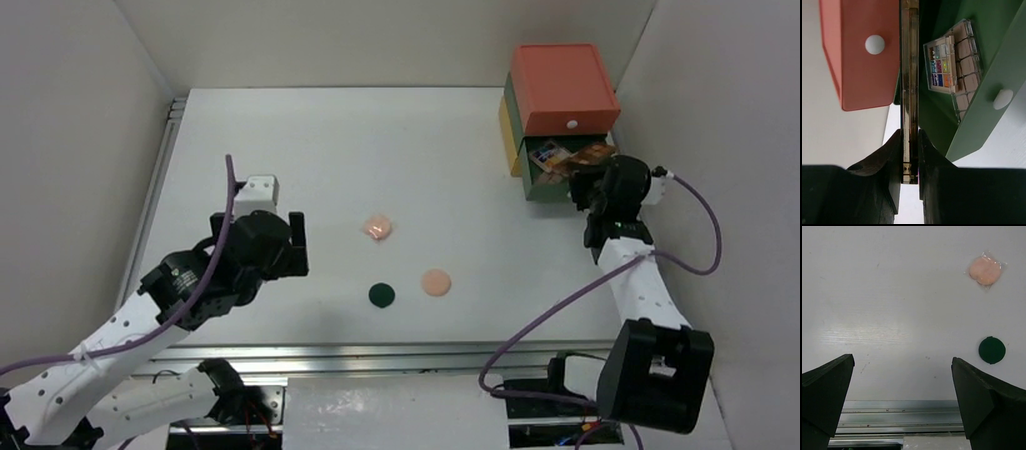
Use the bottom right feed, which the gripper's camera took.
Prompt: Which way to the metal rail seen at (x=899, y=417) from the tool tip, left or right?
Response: left

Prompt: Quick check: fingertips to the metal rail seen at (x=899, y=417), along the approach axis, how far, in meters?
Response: 0.029 meters

